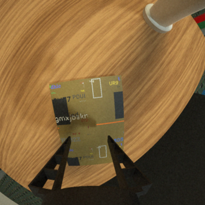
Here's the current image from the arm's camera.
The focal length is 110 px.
**Question:** Could you work out the distance between the book located at (89, 117) and the surface at (150, 110)? Use inches.
**Answer:** 6.1 inches

**Question:** What's the depth to the book located at (89, 117)? Use inches.
**Answer:** 8.2 inches

**Question:** Depth estimate for the surface at (141, 60), please. Use inches.
**Answer:** 8.8 inches

**Question:** Could you figure out which of the surface at (61, 30) and the surface at (181, 56) is farther away?
**Answer:** The surface at (181, 56)

**Question:** What is the depth value of the surface at (145, 3)? Use inches.
**Answer:** 7.4 inches

**Question:** Distance of the surface at (150, 110) from camera < 7 inches? Reply YES or NO.
**Answer:** NO

**Question:** How far is the surface at (39, 122) from where the picture was taken? Use inches.
**Answer:** 8.8 inches

**Question:** Give me the range from the camera to the surface at (80, 8). Use inches.
**Answer:** 7.0 inches

